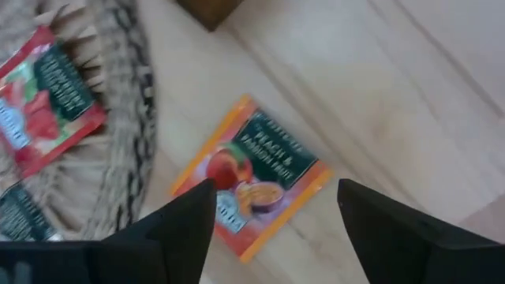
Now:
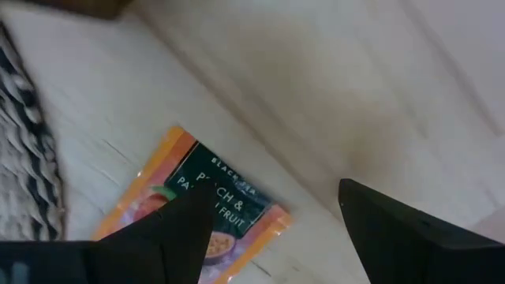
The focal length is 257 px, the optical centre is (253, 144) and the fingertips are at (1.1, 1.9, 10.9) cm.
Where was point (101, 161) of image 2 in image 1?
[185, 128]
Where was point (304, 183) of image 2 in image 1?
[337, 148]
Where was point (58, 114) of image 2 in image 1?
[164, 94]
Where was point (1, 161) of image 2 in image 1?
[120, 123]
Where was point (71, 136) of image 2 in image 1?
[169, 110]
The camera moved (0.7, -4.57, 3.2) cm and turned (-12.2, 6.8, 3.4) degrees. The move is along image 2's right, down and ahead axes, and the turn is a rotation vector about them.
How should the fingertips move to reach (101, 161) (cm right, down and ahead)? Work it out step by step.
In image 1: (185, 128)
Lens distortion: small
Without the rotation = (185, 128) rotated by (12.2, -6.8, -3.4) degrees = (145, 75)
Disparity in y = 75 − 161 = -86 px
Pixels from centre = 75 − 144 = -69 px
Depth = (focal length × move down − pixels from centre × move ahead) ÷ disparity = (257 × (-4.57) − (-69) × 3.2) ÷ (-86) = (-1174.49 − (-220.8)) ÷ (-86) = -953.69 ÷ (-86) = 11.1 cm
Right of the camera = (x − centre x) × depth ÷ focal length = (101 − 253) × 11.1 ÷ 257 = -6.6 cm
Down from the camera = (y − centre y) × depth ÷ focal length = (161 − 144) × 11.1 ÷ 257 = 0.7 cm
Offset = (right, down, depth) − fingertips = (-6.6, 0.7, 11.1) − (1.1, 1.9, 10.9) = (-7.7, -1.2, 0.2) cm
Between the fingers? no
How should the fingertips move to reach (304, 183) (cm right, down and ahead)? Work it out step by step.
In image 1: (337, 148)
Lens distortion: small
Without the rotation = (337, 148) rotated by (12.2, -6.8, -3.4) degrees = (304, 89)
Disparity in y = 89 − 183 = -94 px
Pixels from centre = 89 − 144 = -55 px
Depth = (focal length × move down − pixels from centre × move ahead) ÷ disparity = (257 × (-4.57) − (-55) × 3.2) ÷ (-94) = (-1174.49 − (-176)) ÷ (-94) = -998.49 ÷ (-94) = 10.6 cm
Right of the camera = (x − centre x) × depth ÷ focal length = (304 − 253) × 10.6 ÷ 257 = 2.1 cm
Down from the camera = (y − centre y) × depth ÷ focal length = (183 − 144) × 10.6 ÷ 257 = 1.6 cm
Offset = (right, down, depth) − fingertips = (2.1, 1.6, 10.6) − (1.1, 1.9, 10.9) = (1.0, -0.3, -0.3) cm
Between the fingers? yes
